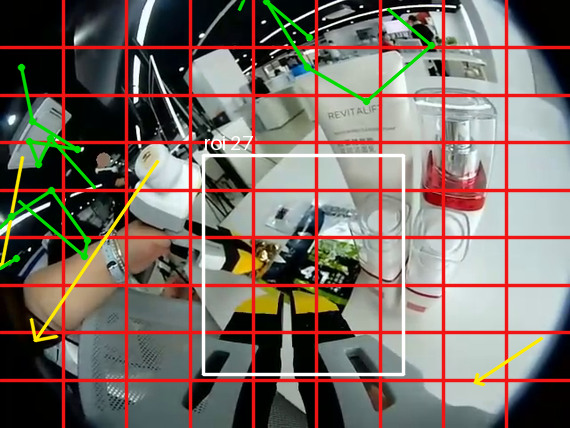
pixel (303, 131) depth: 269.8 cm
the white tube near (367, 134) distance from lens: 8.7 cm
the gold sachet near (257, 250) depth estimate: 28.3 cm
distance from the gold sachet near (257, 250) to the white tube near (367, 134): 23.7 cm
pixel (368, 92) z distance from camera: 7.1 cm
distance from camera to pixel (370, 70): 6.2 cm
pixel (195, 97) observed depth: 347.1 cm
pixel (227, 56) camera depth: 293.6 cm
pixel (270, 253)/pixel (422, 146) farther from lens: pixel (270, 253)
